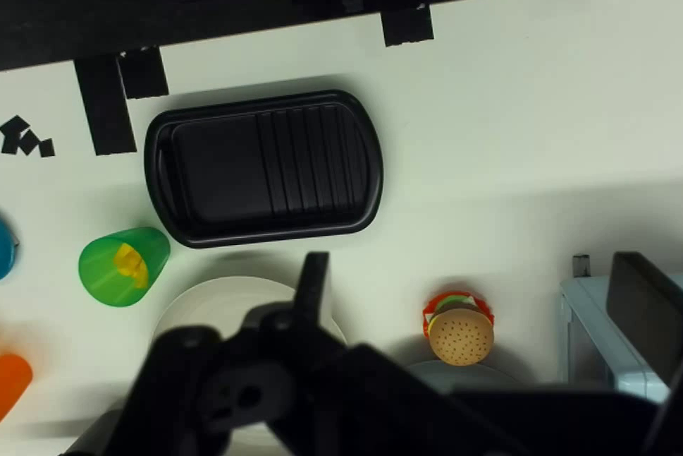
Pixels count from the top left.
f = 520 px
Should the robot plan a narrower path for the green cup than for the black tray located at (266, 165)? yes
Suppose a robot must pull the green cup, not push it, so it ends up further off-centre in the image. Which side of the green cup should the gripper hold, left or right? left
Does the black tray located at (266, 165) need a bigger clear spot on the shelf than the green cup before the robot sets it down? yes
Compared with the right side of the image, does the left side show more or less of the green cup? more
